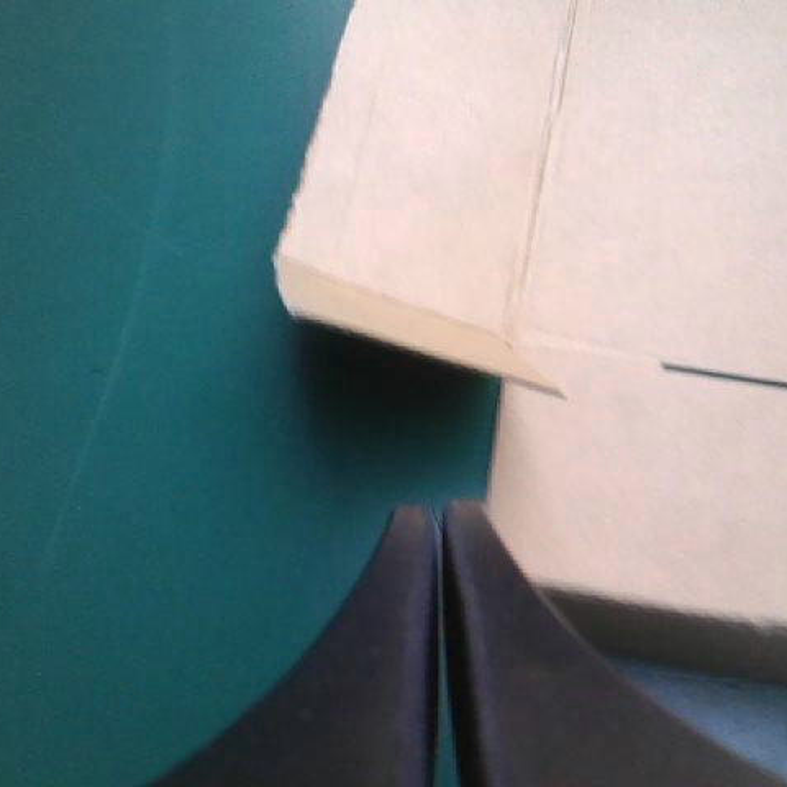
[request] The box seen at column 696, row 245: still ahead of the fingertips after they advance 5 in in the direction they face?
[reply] Yep
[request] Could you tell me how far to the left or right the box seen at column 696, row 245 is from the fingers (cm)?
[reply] right 11.1
